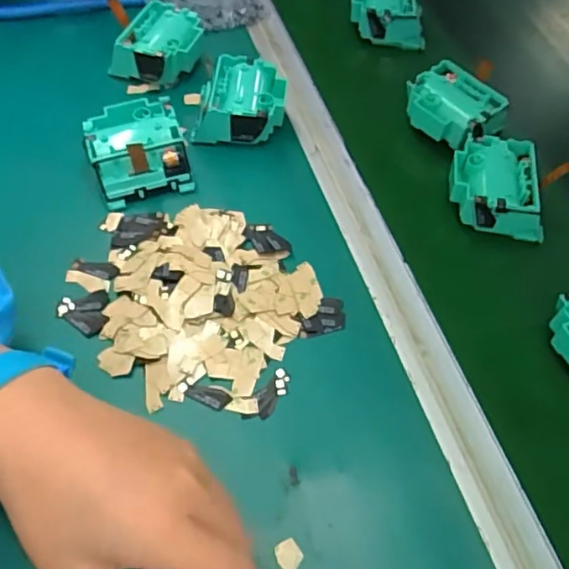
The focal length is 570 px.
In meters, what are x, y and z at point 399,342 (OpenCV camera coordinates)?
(0.083, 0.042, 0.409)

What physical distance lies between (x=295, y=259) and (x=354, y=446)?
14.8 cm

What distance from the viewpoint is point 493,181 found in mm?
460

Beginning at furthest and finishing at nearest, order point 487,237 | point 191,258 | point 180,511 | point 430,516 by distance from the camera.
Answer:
point 487,237, point 191,258, point 430,516, point 180,511

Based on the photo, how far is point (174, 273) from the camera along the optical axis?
41.5 centimetres

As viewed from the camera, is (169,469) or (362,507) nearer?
(169,469)

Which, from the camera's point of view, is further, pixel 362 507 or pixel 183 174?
pixel 183 174

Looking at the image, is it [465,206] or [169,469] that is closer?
[169,469]

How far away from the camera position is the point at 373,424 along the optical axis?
14.82 inches

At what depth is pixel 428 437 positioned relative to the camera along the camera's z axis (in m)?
0.373

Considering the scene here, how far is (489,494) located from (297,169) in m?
0.294

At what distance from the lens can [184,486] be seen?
0.252 m

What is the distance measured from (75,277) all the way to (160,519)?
9.28 inches

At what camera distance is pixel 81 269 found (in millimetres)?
429

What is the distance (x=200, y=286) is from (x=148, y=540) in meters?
0.203

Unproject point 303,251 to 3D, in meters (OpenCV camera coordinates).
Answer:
(0.015, -0.026, 0.445)

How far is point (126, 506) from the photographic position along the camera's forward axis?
0.242 metres

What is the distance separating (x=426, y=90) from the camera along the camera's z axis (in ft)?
1.676

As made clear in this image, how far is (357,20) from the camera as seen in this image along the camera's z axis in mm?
583

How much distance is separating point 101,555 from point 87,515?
0.057ft

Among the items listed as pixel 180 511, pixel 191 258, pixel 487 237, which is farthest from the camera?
pixel 487 237

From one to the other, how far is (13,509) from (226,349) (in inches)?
6.83

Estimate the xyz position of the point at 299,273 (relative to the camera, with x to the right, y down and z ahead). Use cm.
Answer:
(1.1, -0.9, 43.3)
